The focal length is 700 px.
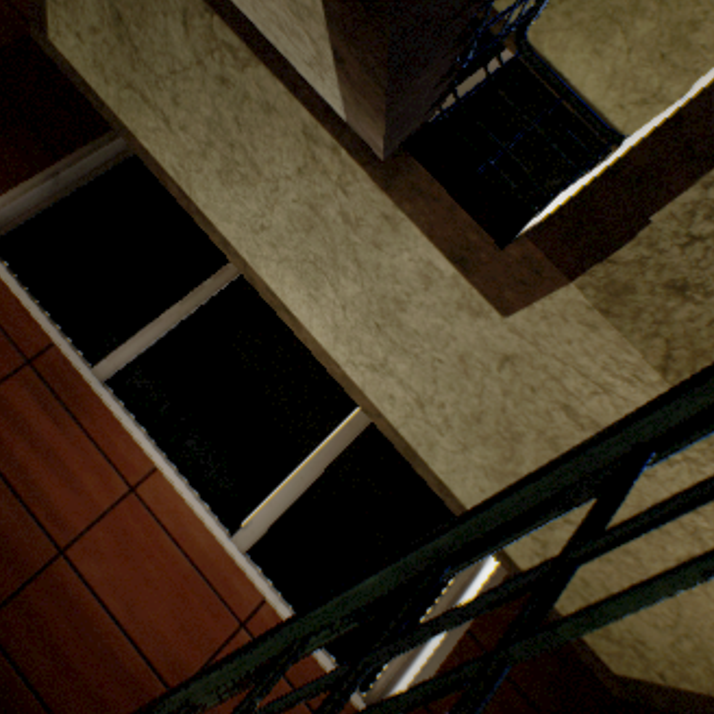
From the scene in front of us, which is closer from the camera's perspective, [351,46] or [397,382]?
[351,46]

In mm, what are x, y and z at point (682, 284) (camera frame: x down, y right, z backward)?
(-284, 1144, -2621)

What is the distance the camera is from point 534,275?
2.85 m

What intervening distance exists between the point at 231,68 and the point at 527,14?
4.76 ft

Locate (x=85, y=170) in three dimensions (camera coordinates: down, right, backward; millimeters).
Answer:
(-1340, -1957, -4684)

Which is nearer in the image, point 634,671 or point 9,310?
point 9,310

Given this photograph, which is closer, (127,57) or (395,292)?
(395,292)

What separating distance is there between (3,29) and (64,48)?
0.64 meters

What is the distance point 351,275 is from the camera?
150 inches

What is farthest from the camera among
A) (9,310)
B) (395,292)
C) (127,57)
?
(9,310)

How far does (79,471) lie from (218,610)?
3.74ft

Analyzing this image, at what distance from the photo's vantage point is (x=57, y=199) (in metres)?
4.59

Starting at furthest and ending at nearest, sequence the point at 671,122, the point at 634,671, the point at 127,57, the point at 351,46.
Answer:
1. the point at 634,671
2. the point at 127,57
3. the point at 671,122
4. the point at 351,46

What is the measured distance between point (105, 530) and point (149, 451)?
1.61 feet

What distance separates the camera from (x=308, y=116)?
3.11 m

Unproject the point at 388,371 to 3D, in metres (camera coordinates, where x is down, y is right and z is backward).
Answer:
(0.05, 0.16, -4.24)

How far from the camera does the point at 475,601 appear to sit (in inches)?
34.0

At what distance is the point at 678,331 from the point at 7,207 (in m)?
3.93

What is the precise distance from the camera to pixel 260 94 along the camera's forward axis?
3.25m

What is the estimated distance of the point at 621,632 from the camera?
4398 millimetres

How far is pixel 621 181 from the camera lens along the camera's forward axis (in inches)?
100

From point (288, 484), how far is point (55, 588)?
4.92 feet

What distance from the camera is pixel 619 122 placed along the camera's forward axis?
6.12 metres
